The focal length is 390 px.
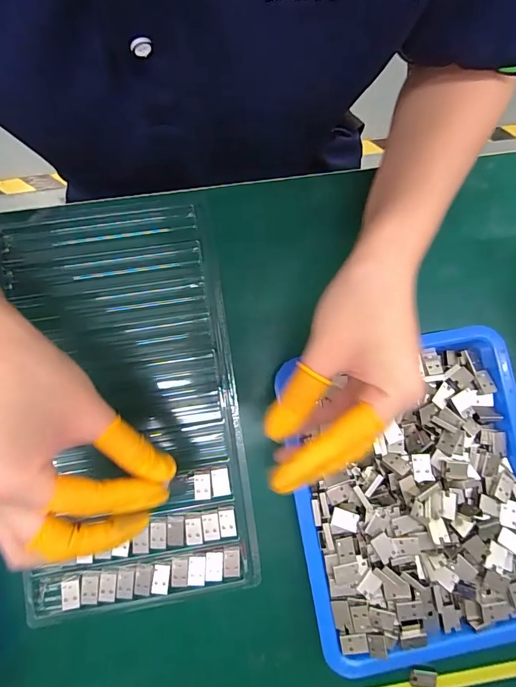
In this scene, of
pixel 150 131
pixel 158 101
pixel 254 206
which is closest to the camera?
pixel 158 101

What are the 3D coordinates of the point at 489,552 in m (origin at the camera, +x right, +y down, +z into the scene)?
(0.158, 0.143, 0.264)

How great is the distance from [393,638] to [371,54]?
1.212ft

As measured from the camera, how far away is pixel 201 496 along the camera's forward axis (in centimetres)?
28.6

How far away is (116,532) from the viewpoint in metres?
0.22

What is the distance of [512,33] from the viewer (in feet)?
0.73

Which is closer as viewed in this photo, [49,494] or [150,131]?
[49,494]

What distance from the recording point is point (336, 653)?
25.9 cm

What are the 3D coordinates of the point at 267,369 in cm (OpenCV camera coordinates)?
(0.8, 2.1, 31.9)

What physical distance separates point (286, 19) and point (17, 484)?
25.4 cm

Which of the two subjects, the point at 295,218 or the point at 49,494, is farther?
the point at 295,218

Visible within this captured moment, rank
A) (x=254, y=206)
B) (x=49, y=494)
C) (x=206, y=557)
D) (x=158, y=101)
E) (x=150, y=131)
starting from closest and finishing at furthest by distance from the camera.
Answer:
(x=49, y=494), (x=158, y=101), (x=150, y=131), (x=206, y=557), (x=254, y=206)

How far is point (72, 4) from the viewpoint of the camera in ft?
0.57

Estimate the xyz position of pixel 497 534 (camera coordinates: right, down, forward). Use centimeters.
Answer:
(16.7, 13.3, 26.9)

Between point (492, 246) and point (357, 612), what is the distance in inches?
11.52

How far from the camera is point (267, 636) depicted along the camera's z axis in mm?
282

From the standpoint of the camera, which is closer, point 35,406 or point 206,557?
point 35,406

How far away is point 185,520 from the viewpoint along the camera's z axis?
0.28m

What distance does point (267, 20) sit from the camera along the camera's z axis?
0.621 feet

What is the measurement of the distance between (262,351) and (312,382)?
0.404 ft

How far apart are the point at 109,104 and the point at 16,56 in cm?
4.6

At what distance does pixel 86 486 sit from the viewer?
0.20 metres

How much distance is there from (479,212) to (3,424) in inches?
14.23
